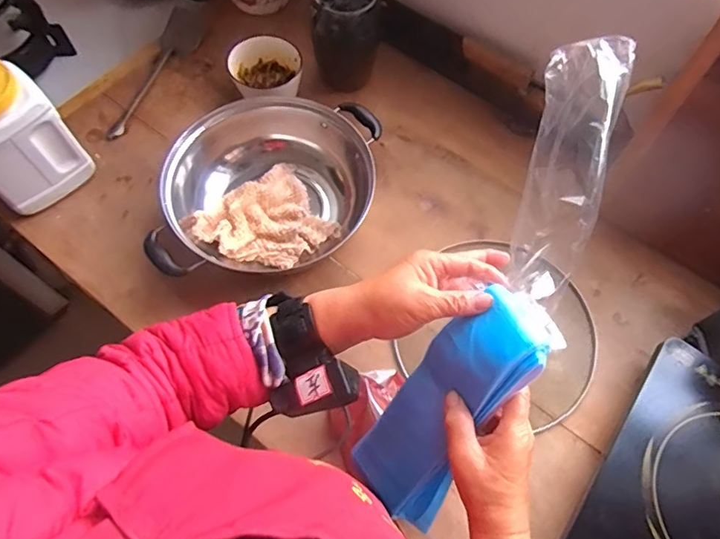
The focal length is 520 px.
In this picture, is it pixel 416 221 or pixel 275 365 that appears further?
pixel 416 221

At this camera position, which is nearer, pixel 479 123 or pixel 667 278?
pixel 667 278

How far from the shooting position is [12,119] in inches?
24.16

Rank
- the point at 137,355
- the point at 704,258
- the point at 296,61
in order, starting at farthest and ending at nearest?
1. the point at 296,61
2. the point at 704,258
3. the point at 137,355

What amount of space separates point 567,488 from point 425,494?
8.55 inches

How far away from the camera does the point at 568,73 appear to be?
0.448 m

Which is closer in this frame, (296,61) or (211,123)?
(211,123)

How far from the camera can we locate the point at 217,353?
405 mm

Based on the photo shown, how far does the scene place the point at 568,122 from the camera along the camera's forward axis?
439 millimetres

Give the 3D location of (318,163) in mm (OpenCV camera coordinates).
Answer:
(-57, -146, 717)

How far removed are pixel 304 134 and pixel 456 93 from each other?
27.0 centimetres

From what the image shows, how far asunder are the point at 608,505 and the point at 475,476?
245 mm

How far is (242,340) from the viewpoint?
1.353ft

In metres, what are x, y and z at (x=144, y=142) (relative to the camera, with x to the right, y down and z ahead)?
(-0.326, -0.193, 0.798)

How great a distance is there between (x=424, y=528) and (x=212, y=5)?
0.869m

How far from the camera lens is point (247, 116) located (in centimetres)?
72.9

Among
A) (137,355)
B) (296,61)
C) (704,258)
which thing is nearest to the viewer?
(137,355)

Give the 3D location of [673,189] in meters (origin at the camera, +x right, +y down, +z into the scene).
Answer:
(0.408, -0.104, 0.658)

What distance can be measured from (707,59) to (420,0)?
0.551 m

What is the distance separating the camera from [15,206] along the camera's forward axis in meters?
0.696

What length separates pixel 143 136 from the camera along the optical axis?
0.804 metres

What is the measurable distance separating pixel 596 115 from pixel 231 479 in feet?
1.240

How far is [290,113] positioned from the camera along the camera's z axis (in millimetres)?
735
